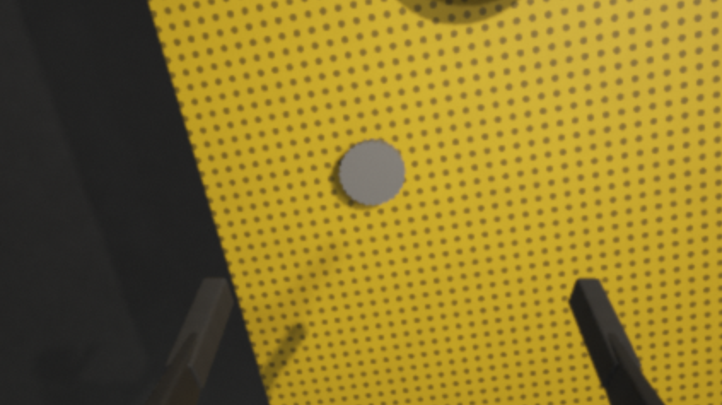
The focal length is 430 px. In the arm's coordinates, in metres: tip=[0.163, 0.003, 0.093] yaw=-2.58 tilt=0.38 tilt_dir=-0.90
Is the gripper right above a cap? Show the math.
Cap: pixel (372, 171)
Spot straight below the gripper: (405, 161)
Gap right in the image ≈ -0.023 m
Gap up in the image ≈ -0.004 m
Image right, in the arm's axes = (cos(yaw), sin(yaw)) = (cos(-2.58), sin(-2.58)) = (-0.846, -0.533)
Image up, in the arm's axes = (-sin(yaw), cos(yaw)) = (0.533, -0.846)
Move = gap right * image right + gap up * image up = -0.023 * (-0.846, -0.533) + (-0.004) * (0.533, -0.846) = (0.017, 0.016) m
Target = tip + move = (0.163, 0.003) + (0.017, 0.016) = (0.180, 0.019) m
Distance to move = sqrt(0.017^2 + 0.016^2) = 0.023 m
Lined up (within 0.02 m)? 0.023 >= 0.02, so no
